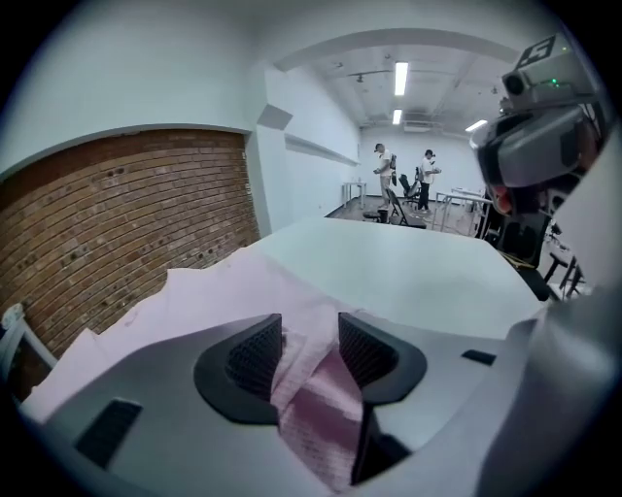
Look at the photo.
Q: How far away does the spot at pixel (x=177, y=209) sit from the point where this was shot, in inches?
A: The depth is 32.4 in.
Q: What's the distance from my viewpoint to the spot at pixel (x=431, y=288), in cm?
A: The camera is 16.4 cm from the spot at pixel (x=431, y=288).
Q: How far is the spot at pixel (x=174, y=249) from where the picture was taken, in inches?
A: Estimated at 33.0 in.
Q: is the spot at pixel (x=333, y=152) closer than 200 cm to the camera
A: no
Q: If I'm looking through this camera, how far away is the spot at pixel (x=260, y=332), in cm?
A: It's about 6.9 cm away.
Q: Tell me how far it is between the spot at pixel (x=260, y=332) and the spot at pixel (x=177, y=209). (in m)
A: About 1.232 m apart.
